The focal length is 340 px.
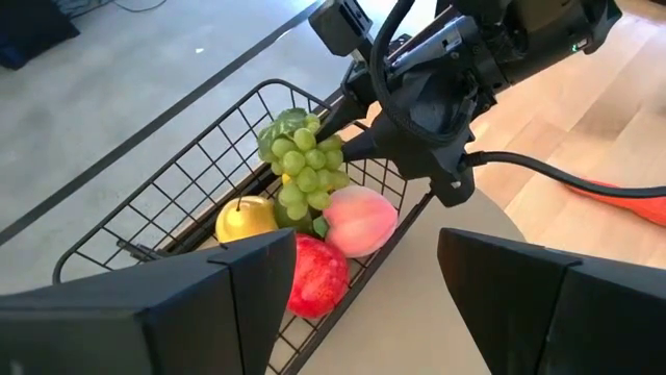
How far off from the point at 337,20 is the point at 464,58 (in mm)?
85

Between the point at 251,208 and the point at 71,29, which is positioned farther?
the point at 71,29

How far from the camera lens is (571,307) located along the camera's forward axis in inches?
2.46

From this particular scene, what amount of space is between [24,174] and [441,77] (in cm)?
213.9

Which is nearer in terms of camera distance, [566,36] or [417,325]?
[566,36]

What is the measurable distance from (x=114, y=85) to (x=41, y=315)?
2299mm

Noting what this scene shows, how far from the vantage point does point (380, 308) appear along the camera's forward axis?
362mm

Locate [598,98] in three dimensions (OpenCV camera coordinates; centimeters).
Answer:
(36.3, -12.8, 46.0)

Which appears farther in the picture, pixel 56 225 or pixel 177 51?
pixel 177 51

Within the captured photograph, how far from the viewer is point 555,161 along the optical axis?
0.422 meters

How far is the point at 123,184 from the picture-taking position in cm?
154.4

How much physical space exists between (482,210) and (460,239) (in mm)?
332

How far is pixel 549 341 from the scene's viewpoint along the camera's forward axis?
67 mm

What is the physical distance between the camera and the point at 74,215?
4.886 ft

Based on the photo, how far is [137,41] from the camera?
2.078 m

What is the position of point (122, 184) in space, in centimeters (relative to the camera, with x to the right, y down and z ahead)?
(-98.5, -2.8, 154.5)

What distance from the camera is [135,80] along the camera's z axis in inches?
74.54
